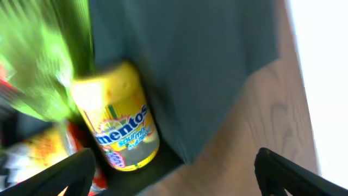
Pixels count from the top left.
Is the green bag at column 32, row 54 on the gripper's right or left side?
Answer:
Left
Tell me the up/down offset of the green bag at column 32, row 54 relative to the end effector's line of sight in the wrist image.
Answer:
1.9 inches up
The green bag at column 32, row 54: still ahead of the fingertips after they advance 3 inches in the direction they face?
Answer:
No
